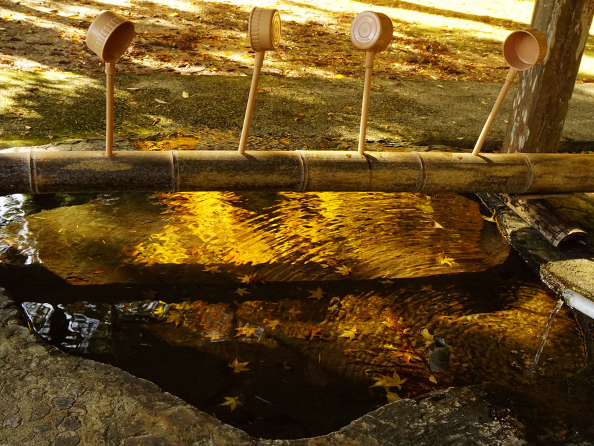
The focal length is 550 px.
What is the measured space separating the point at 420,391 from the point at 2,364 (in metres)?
1.69

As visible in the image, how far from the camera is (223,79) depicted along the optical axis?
5746mm

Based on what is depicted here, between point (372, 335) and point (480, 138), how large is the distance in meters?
1.38

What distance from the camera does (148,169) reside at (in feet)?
9.54

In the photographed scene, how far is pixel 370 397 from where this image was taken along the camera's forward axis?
2310 millimetres

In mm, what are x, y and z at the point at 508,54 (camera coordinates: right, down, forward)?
(1125, -898, 2936)

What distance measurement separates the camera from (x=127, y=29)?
2353mm

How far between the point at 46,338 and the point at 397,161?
6.79 feet

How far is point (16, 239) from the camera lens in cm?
307

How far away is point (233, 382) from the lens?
231 centimetres

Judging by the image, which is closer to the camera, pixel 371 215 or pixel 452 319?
pixel 452 319

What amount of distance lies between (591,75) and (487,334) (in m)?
6.16

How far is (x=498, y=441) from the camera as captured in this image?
1942mm

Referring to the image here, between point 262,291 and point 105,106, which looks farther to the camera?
point 105,106

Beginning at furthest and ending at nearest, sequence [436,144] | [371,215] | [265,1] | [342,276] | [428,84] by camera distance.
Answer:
[265,1] → [428,84] → [436,144] → [371,215] → [342,276]

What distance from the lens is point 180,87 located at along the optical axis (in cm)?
541

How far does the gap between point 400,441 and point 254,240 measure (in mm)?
1650

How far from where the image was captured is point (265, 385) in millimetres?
2316

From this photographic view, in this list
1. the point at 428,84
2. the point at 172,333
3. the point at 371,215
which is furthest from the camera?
the point at 428,84

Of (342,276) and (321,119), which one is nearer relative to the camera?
(342,276)

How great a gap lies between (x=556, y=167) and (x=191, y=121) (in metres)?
2.85

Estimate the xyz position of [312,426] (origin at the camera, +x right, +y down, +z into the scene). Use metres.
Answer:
(0.06, 0.79, 2.14)

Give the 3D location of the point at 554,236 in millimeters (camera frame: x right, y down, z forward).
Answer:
(1588, 85, 3402)
